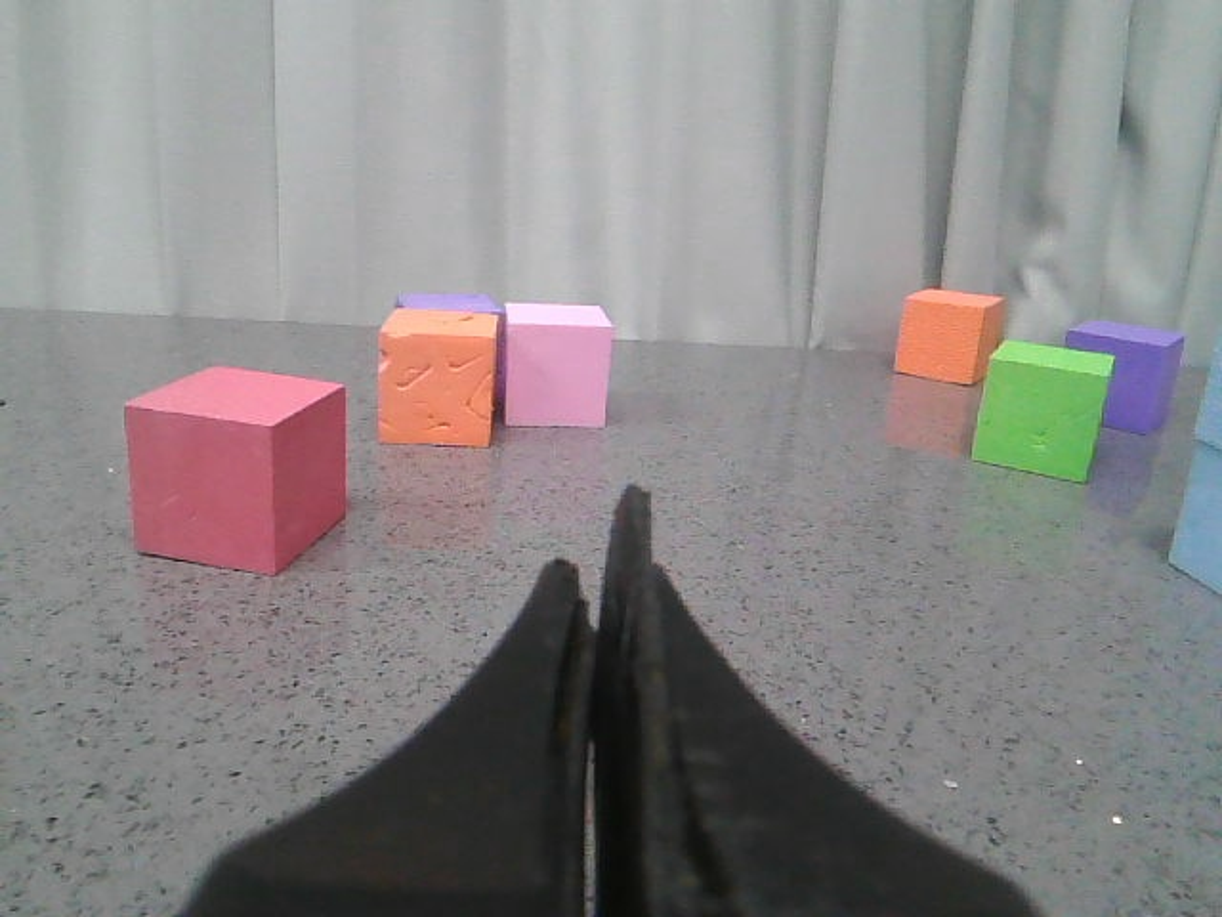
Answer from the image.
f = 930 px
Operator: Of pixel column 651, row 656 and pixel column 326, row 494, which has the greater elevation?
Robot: Pixel column 651, row 656
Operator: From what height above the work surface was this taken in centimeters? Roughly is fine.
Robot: 17cm
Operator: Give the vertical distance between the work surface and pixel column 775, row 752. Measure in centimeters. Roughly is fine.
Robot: 13cm
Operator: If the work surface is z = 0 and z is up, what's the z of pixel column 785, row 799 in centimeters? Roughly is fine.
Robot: 13cm
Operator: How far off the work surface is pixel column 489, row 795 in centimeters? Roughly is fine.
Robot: 13cm
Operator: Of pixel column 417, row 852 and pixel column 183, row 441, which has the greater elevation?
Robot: Pixel column 417, row 852
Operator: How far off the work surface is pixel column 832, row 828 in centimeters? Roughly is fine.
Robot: 13cm
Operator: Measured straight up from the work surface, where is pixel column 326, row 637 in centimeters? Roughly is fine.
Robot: 0cm
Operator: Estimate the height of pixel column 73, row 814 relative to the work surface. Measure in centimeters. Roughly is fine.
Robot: 0cm
